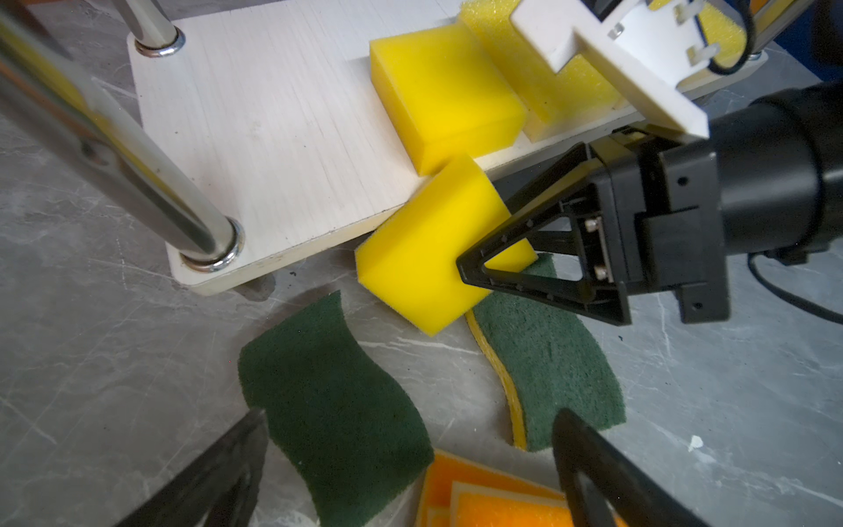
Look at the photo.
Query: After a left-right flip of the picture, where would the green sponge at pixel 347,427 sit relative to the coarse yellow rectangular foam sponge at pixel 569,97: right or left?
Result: right
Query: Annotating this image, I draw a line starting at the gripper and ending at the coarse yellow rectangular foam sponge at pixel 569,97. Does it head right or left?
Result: right
